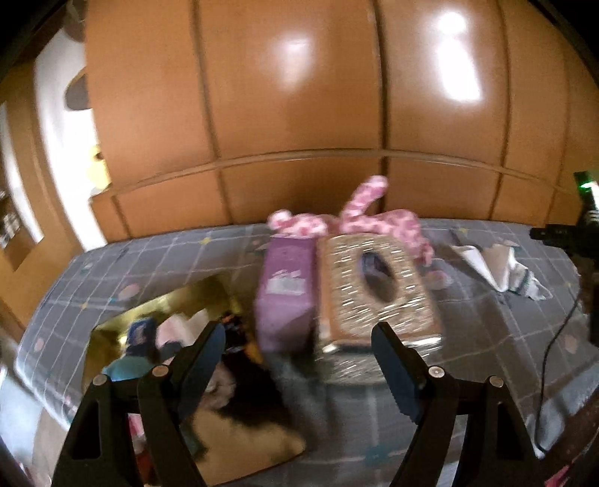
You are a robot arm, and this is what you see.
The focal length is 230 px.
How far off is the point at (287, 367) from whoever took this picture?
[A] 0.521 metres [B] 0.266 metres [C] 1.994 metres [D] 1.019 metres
[B] 0.266 metres
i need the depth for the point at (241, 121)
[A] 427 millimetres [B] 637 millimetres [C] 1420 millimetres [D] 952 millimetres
[A] 427 millimetres
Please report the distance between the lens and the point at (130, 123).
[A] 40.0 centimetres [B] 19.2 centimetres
[A] 40.0 centimetres
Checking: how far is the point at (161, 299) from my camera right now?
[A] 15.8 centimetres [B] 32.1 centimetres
[B] 32.1 centimetres
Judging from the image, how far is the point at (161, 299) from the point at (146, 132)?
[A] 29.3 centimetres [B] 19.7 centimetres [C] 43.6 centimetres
[C] 43.6 centimetres
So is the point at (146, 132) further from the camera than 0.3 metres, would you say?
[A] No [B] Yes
[B] Yes
